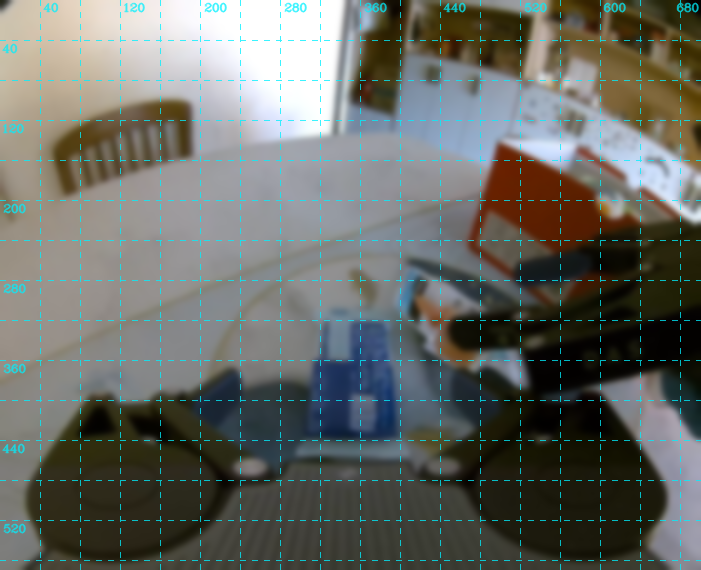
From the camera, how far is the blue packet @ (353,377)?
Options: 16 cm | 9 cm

16 cm

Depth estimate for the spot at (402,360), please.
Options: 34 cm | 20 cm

20 cm

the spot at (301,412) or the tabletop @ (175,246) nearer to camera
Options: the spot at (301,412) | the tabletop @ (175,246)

the spot at (301,412)

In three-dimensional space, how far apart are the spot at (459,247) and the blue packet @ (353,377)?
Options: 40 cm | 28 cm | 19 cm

19 cm

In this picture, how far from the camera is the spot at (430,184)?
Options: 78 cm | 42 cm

42 cm

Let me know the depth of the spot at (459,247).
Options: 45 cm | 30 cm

30 cm

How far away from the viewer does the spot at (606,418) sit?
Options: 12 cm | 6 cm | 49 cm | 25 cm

6 cm

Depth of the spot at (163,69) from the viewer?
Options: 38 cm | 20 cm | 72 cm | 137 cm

72 cm

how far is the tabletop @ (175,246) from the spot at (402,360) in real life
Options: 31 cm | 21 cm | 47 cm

21 cm

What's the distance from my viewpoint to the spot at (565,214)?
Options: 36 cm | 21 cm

21 cm

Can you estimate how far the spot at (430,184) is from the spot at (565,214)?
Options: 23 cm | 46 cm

23 cm

